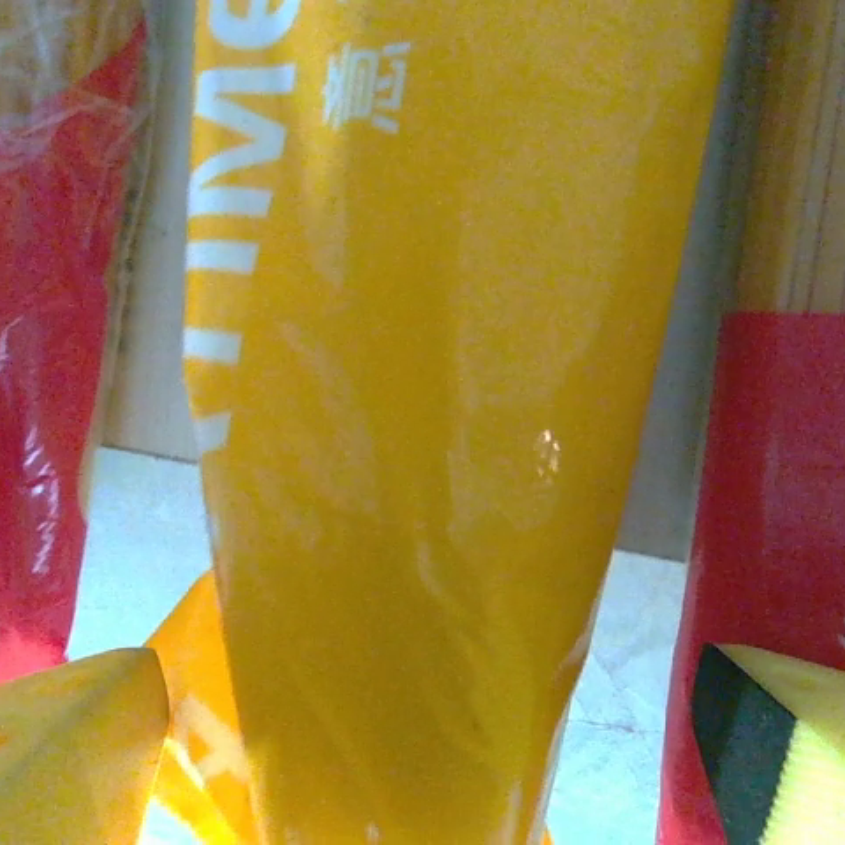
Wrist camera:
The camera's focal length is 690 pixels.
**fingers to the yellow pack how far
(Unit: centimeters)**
4.1 centimeters

